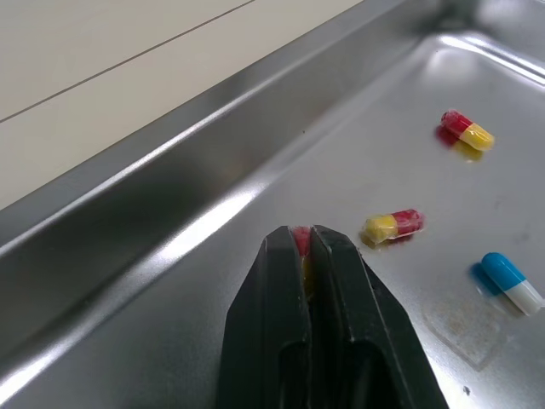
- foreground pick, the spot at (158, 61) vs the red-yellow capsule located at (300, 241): red-yellow capsule located at (300, 241)
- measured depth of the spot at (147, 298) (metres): 0.092
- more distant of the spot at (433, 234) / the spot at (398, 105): spot at (398, 105)
